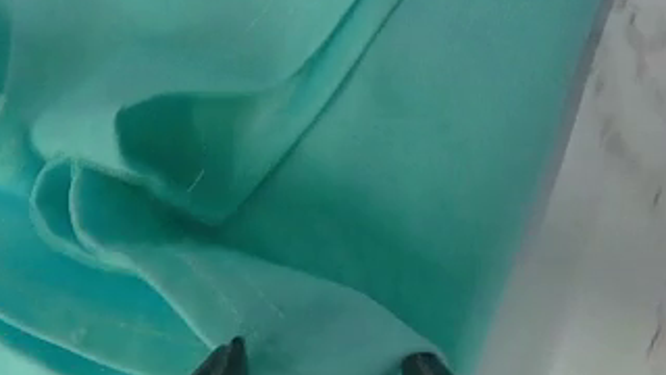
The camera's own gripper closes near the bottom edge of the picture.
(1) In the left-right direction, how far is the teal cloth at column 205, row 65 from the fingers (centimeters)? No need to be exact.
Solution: left: 3
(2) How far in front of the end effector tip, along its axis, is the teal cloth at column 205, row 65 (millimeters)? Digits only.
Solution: 69
